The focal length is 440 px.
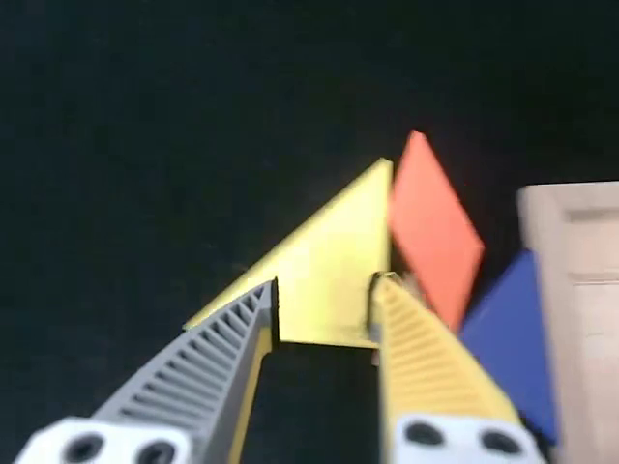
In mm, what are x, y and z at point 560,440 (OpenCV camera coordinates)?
(86, 70, 144)

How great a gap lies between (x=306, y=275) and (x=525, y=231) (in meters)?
0.081

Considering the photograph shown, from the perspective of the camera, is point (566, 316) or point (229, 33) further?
point (229, 33)

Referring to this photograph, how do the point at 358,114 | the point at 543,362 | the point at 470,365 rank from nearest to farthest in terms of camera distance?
the point at 470,365 < the point at 543,362 < the point at 358,114

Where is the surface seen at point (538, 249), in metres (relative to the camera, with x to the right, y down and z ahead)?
(0.083, 0.008, 0.154)

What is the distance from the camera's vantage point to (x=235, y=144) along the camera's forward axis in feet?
0.560

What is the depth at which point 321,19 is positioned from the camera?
0.177 metres

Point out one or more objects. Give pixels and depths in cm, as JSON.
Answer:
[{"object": "yellow triangle", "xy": [329, 262], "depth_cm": 16.1}, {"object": "dark blue triangle", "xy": [507, 339], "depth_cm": 15.1}]

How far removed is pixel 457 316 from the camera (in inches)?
6.08

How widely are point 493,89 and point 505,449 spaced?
0.139 m

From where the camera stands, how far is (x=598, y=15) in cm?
17.2

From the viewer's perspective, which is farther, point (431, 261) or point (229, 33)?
point (229, 33)

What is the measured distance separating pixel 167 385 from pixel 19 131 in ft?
0.462

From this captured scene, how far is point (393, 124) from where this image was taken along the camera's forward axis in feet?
0.555

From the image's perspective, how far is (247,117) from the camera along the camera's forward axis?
17.2 centimetres

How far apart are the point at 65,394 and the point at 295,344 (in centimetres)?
8.6

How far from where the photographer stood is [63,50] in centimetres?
17.9

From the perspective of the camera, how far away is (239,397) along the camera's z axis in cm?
9.4
